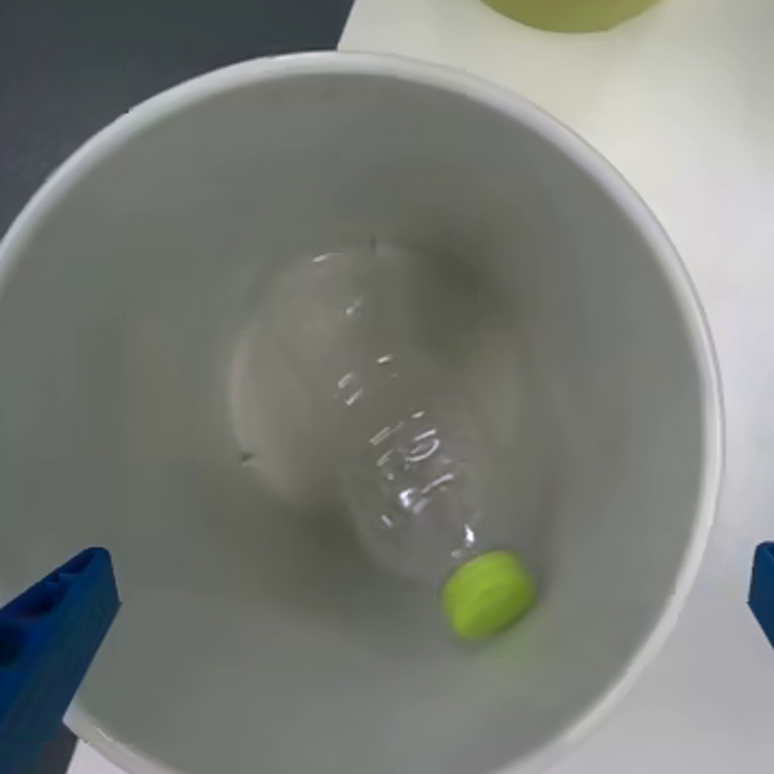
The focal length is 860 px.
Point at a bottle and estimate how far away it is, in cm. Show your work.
Pixel: (404, 456)
Edge pixels: (333, 472), (473, 418)
Size in the image = √((473 − 333)² + (472 − 418)²) = 150 px
Physical size ≈ 8.0 cm
Depth = focal length × physical size ÷ size in the image = 860 × 8.0 ÷ 150 = 45.9 cm
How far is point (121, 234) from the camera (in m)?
0.267
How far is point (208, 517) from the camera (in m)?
0.373
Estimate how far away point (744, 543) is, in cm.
46.1
